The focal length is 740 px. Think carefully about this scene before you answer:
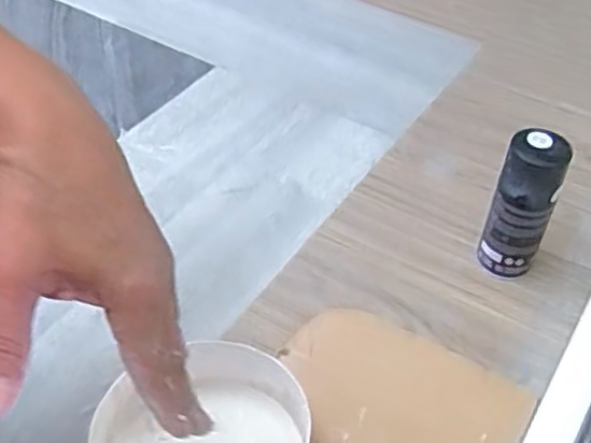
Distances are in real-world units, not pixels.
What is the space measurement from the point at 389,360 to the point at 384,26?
645 millimetres

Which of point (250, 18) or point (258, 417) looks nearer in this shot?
point (258, 417)

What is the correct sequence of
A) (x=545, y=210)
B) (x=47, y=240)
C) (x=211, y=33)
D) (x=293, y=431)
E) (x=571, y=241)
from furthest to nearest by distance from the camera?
(x=211, y=33) > (x=571, y=241) > (x=545, y=210) > (x=293, y=431) > (x=47, y=240)

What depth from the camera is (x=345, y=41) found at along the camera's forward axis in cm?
115.9

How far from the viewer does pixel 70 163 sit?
1.103 feet

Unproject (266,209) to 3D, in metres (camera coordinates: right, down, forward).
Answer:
(-0.035, -0.015, 0.890)

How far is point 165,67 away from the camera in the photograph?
3.627ft

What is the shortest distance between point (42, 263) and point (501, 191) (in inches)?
21.14

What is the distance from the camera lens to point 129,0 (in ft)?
3.961

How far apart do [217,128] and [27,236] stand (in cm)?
69.0

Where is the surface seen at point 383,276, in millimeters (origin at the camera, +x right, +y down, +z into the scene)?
(99, 62, 817)

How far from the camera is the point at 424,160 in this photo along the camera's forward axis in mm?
962

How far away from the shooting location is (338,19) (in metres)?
1.198

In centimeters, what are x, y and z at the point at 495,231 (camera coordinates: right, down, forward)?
(21.6, 1.1, 78.3)

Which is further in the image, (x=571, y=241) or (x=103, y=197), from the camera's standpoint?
(x=571, y=241)

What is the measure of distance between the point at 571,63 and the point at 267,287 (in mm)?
649

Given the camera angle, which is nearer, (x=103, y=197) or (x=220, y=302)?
(x=103, y=197)

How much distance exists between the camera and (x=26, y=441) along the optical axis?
0.660 m

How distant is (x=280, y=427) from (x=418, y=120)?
50.0cm

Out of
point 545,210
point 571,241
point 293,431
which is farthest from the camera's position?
point 571,241

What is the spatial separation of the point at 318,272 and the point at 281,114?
0.286m

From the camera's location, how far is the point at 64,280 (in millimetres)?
336

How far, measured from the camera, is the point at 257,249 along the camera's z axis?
2.757ft
